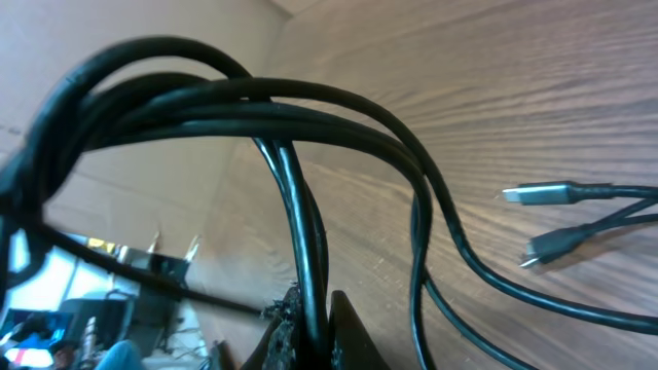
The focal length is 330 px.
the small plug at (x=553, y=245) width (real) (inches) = 0.7
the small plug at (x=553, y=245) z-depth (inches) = 9.1
